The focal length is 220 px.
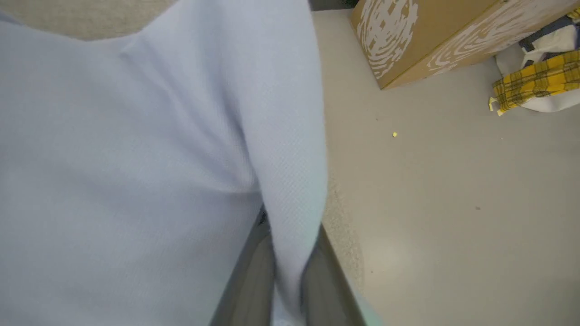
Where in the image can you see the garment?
(136, 158)

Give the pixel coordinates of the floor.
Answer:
[453,203]

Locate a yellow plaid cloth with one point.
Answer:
(534, 81)

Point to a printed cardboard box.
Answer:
(430,36)

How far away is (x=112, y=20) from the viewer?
0.135m
